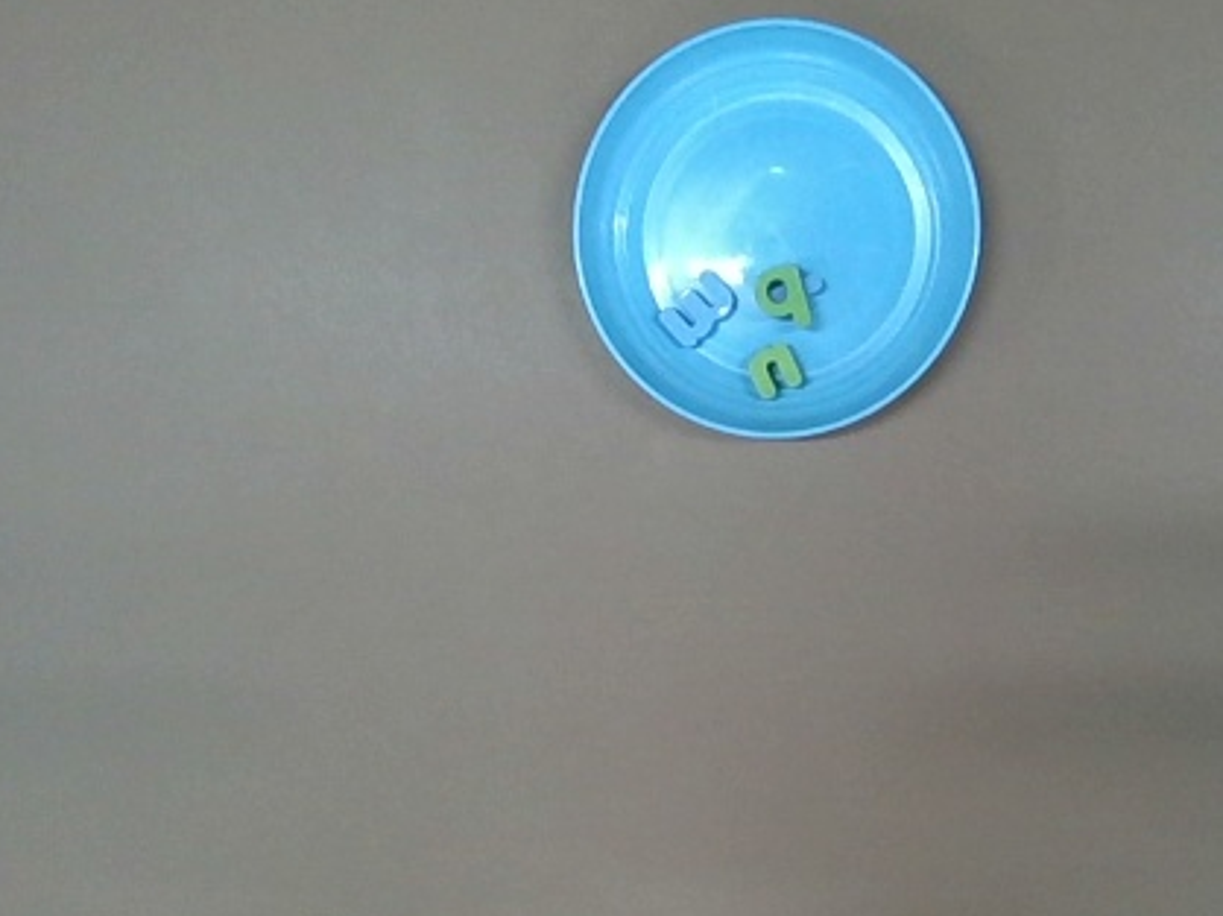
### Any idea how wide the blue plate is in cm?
Edge to edge, the blue plate spans 19.8 cm.

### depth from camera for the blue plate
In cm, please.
The blue plate appears at a camera distance of 57.0 cm.

